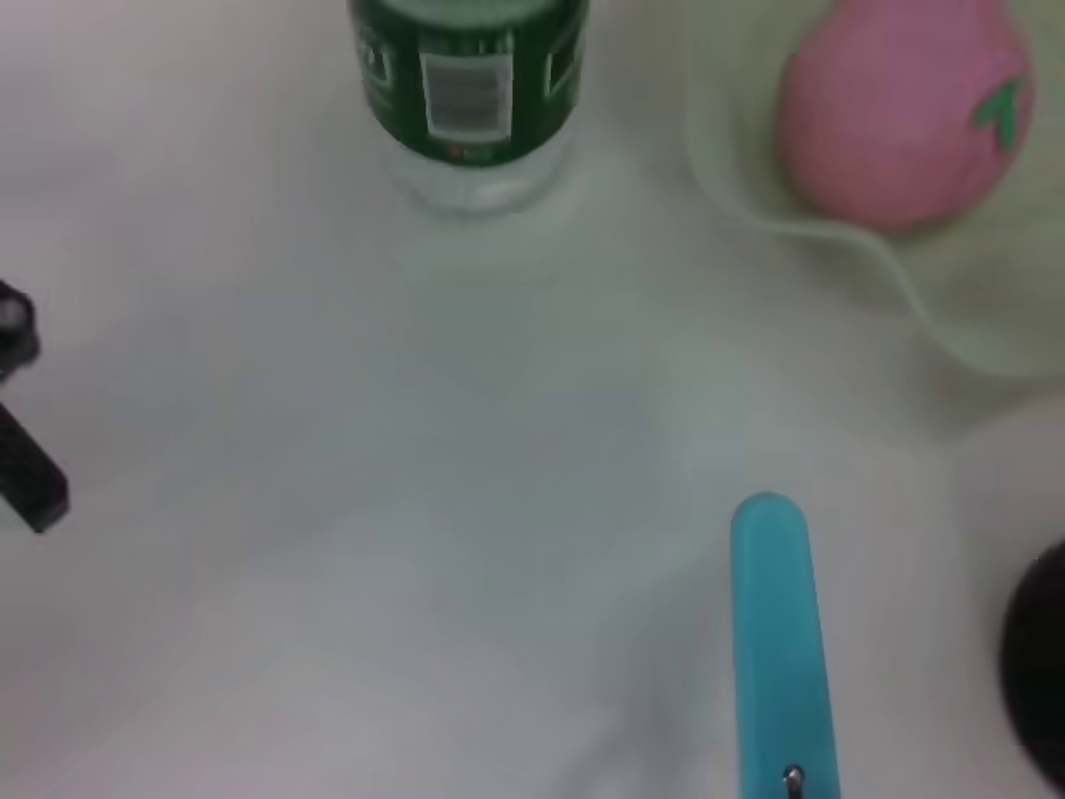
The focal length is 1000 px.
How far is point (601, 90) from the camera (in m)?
0.31
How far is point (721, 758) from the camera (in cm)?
25.1
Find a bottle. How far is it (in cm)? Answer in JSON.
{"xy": [471, 82], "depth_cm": 23.5}
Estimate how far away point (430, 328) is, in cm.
28.2
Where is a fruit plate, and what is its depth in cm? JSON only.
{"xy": [977, 275], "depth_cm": 29.5}
